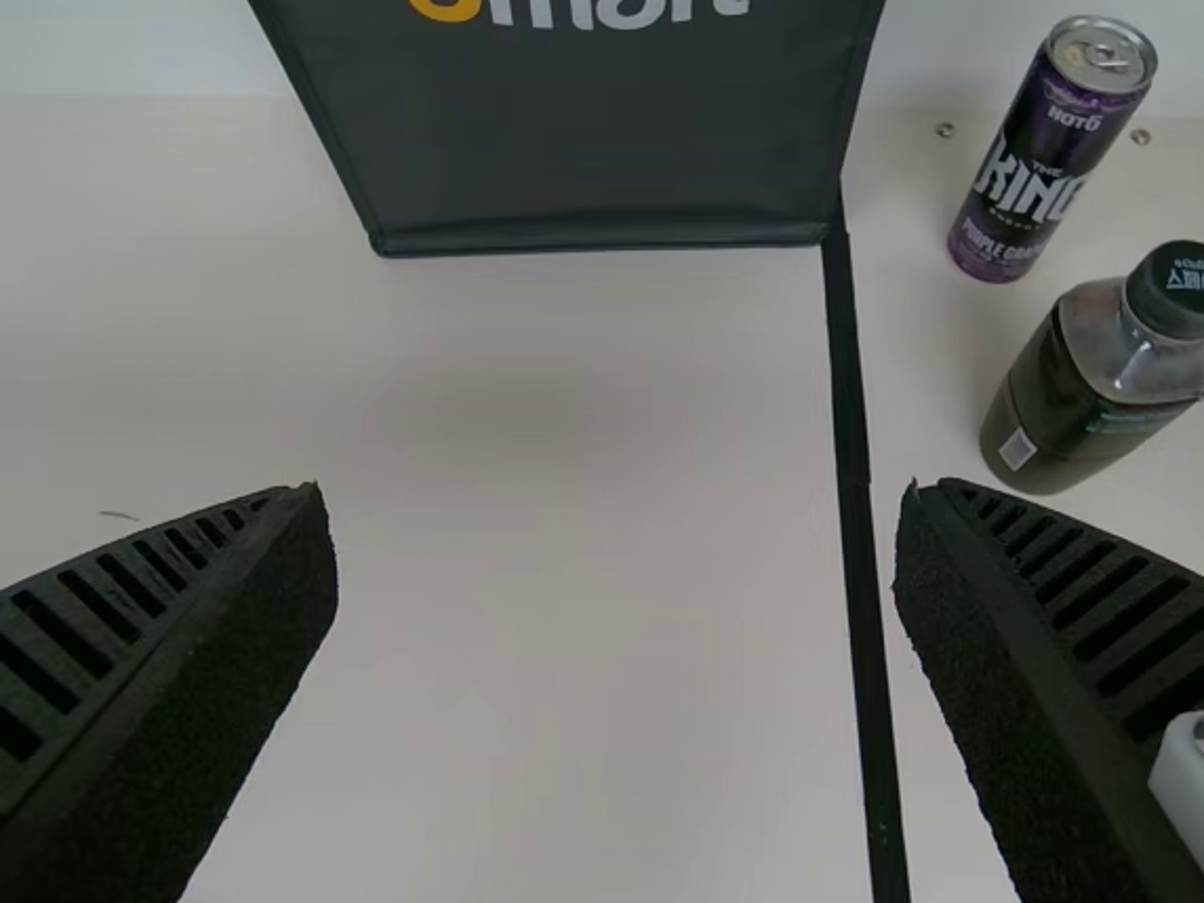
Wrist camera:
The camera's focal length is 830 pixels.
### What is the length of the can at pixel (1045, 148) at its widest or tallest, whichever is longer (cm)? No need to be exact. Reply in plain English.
Physically, the can at pixel (1045, 148) is about 15 centimetres in length.

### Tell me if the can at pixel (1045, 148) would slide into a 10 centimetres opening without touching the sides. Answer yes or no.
Yes

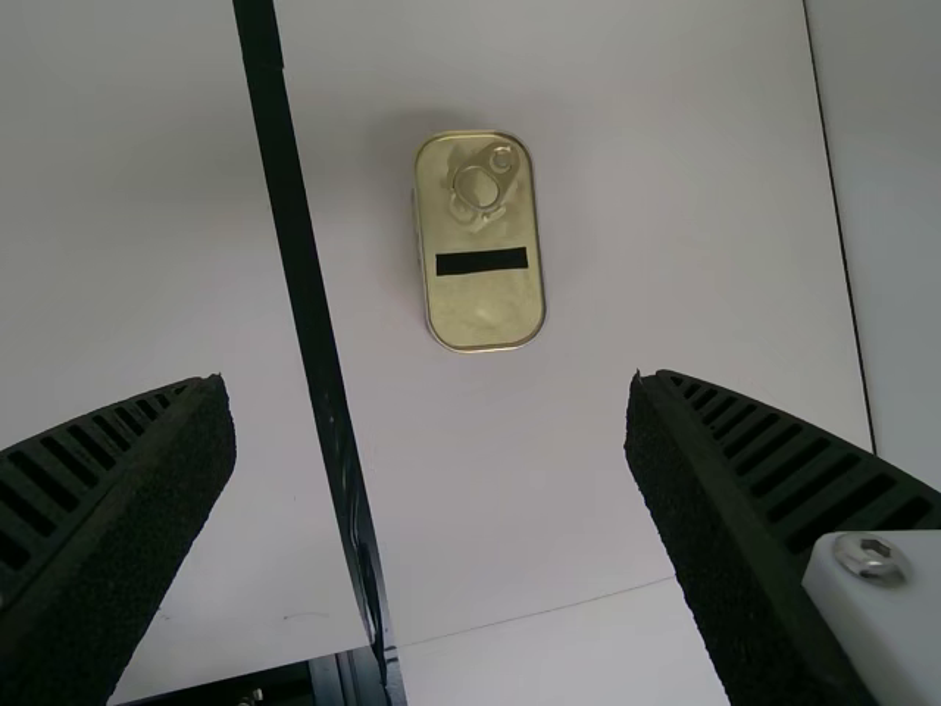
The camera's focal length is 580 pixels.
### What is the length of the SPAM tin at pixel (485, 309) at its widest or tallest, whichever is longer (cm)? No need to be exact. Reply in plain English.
Physically, the SPAM tin at pixel (485, 309) is about 10 centimetres in length.

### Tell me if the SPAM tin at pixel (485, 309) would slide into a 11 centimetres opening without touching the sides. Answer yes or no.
Yes

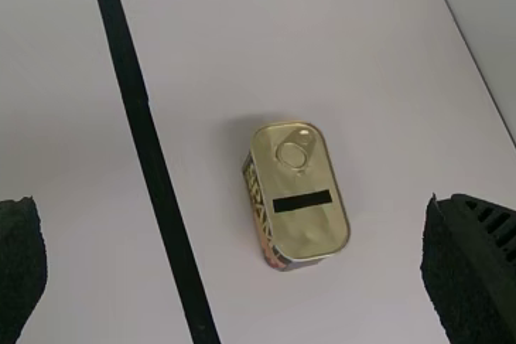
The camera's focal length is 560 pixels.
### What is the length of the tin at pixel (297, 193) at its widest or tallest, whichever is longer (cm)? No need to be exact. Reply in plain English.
Physically, the tin at pixel (297, 193) is about 10 centimetres in length.

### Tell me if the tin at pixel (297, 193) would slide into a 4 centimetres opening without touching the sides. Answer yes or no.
No

